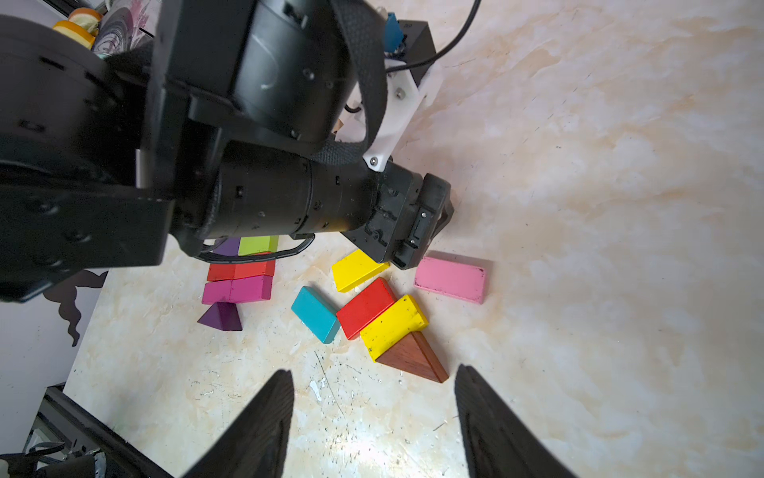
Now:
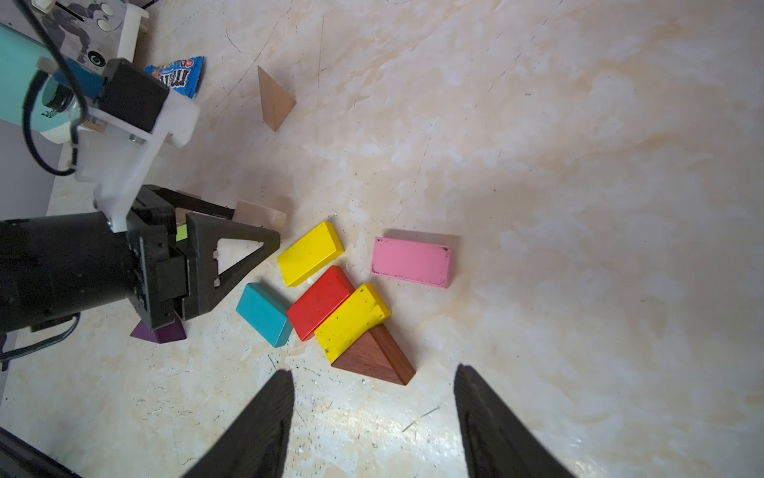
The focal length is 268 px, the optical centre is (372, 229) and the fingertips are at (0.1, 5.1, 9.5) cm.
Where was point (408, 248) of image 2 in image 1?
[448, 267]
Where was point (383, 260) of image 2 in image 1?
[425, 275]
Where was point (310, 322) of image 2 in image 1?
[356, 323]
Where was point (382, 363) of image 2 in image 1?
[422, 361]
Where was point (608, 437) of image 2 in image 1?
[627, 452]
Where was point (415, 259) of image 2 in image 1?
[454, 277]
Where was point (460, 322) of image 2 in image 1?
[491, 336]
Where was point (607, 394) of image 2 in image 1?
[626, 412]
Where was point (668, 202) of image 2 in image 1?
[683, 246]
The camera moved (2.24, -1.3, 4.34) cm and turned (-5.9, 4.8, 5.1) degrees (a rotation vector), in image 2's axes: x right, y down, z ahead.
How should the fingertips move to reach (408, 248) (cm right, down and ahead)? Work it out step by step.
Match in image 1: (448, 267)
Lens distortion: small
Corrected for the turn = (448, 267) rotated by (5.9, -4.8, -5.1) degrees = (426, 233)
Shift in x = 426 - 408 = 18 px
Pixels from centre = 426 - 372 = 54 px
Depth = (focal length * move right - pixels from centre * move ahead) / shift = (268 * 2.24 - 54 * 4.34) / 18 = (600.32 - 234.36) / 18 = 365.96 / 18 = 20.3 cm
Right of the camera ≈ 2.8 cm
Down from the camera ≈ 1.3 cm
From the fingertips = (right, down, depth) - fingertips = (2.8, 1.3, 20.3) - (0.1, 5.1, 9.5) = (2.7, -3.8, 10.8) cm
Would closing now pinch that exact spot? no
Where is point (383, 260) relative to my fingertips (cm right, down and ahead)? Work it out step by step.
Match in image 1: (425, 275)
Lens distortion: small
Corrected for the turn = (425, 275) rotated by (5.9, -4.8, -5.1) degrees = (404, 243)
Shift in x = 404 - 383 = 21 px
Pixels from centre = 404 - 372 = 32 px
Depth = (focal length * move right - pixels from centre * move ahead) / shift = (268 * 2.24 - 32 * 4.34) / 21 = (600.32 - 138.88) / 21 = 461.44 / 21 = 22.0 cm
Right of the camera ≈ 0.9 cm
Down from the camera ≈ 2.3 cm
From the fingertips = (right, down, depth) - fingertips = (0.9, 2.3, 22.0) - (0.1, 5.1, 9.5) = (0.8, -2.8, 12.5) cm
Would closing now pinch that exact spot? no
